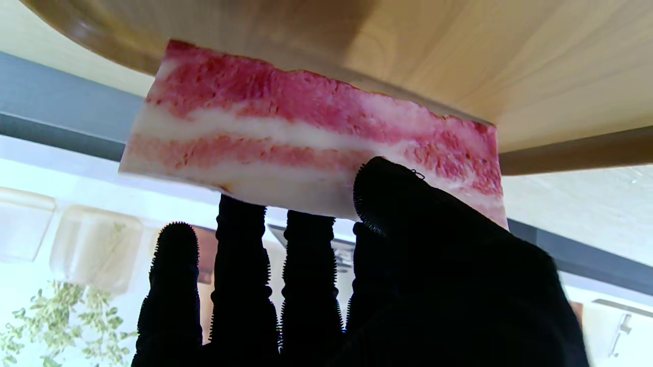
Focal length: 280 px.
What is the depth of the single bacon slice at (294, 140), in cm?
11.2
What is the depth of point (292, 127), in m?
0.102
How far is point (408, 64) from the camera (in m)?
0.104
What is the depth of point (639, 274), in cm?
57.9
